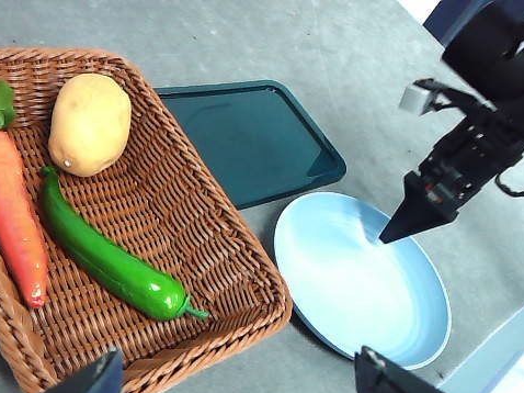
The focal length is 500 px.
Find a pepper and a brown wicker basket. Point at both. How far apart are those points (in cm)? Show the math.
Pepper: at (152, 291), depth: about 34.5 cm
Brown wicker basket: at (158, 202), depth: about 42.4 cm
Difference in the image plane: about 7.2 cm
Depth difference = 42.4 - 34.5 = 7.9 cm
Straight-line distance = sqrt(difference in the image plane^2 + depth difference^2) = sqrt(7.2^2 + 7.9^2) = 10.7 cm
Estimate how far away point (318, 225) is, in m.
0.524
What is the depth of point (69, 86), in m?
0.388
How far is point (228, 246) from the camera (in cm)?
38.7
